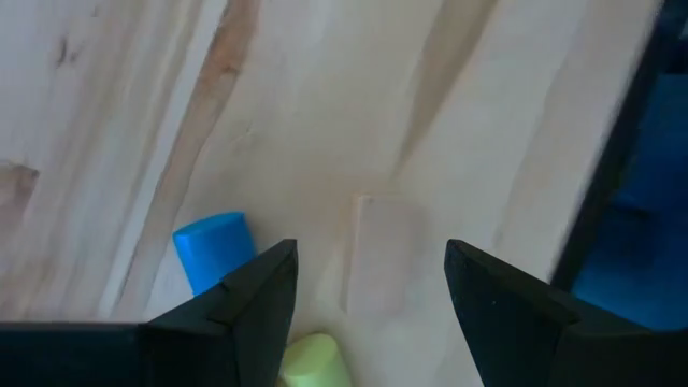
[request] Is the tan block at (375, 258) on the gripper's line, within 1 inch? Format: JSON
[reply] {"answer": false}
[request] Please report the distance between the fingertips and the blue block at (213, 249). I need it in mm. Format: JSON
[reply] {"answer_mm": 76}
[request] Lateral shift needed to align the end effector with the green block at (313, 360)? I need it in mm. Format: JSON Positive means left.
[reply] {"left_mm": 27}
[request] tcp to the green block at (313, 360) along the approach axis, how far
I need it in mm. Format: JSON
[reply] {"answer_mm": 38}
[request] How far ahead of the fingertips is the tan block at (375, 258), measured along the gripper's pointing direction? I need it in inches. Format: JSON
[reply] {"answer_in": 2.9}
